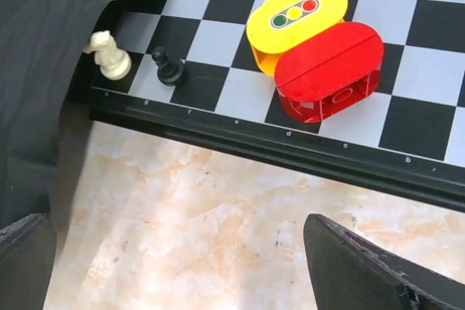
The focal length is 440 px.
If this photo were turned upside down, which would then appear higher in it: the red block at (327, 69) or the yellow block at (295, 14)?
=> the red block
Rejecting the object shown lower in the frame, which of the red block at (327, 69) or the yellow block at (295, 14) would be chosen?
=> the yellow block
